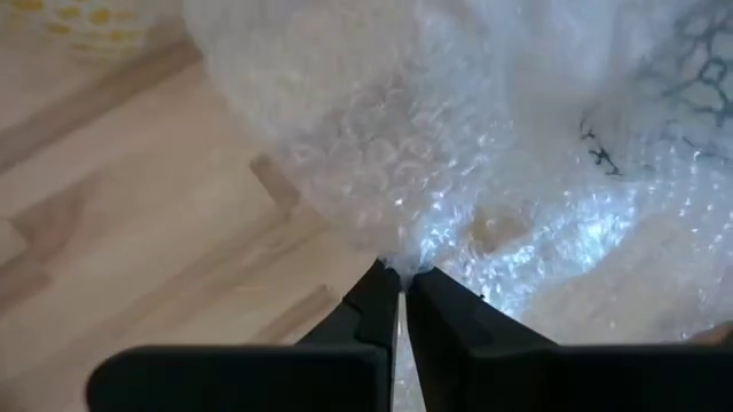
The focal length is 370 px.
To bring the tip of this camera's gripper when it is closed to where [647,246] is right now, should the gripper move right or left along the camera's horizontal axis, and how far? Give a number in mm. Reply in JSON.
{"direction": "right", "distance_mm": 205}

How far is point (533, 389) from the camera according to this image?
39mm

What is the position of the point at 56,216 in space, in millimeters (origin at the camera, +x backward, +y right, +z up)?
(-209, -178, -4)

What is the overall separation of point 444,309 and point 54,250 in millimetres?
236

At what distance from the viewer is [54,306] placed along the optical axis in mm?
205

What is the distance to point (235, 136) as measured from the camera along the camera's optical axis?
23.2cm

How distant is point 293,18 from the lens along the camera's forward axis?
24.5cm

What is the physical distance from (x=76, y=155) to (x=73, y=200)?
1.05 inches

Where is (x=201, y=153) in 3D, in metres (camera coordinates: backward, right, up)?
(-0.227, -0.103, 0.034)

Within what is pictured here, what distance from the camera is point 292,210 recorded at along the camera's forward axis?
0.235 m

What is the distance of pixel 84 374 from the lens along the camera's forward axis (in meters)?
0.205

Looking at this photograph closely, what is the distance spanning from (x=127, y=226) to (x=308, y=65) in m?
0.148

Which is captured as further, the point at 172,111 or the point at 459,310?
the point at 172,111

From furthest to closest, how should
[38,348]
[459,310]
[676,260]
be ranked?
[676,260]
[38,348]
[459,310]

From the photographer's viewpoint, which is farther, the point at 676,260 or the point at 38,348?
the point at 676,260

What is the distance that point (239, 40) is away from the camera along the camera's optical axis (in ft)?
0.776

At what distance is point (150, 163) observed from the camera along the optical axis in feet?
0.724

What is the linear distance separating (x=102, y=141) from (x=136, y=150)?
0.76 inches

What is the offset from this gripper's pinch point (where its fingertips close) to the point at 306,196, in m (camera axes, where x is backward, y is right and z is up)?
(-0.128, -0.050, 0.028)

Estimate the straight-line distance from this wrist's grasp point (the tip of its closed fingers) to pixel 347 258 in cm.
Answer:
13.3

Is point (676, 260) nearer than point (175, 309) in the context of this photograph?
No

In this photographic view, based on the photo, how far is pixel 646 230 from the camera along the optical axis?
0.285 m

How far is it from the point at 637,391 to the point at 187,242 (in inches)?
9.05

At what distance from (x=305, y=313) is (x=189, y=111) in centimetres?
14.4

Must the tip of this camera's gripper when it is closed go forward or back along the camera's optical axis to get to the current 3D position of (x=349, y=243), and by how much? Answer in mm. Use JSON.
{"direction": "forward", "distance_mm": 131}

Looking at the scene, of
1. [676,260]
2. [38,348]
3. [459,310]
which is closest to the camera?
[459,310]

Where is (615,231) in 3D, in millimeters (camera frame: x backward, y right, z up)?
(-279, 187, -17)
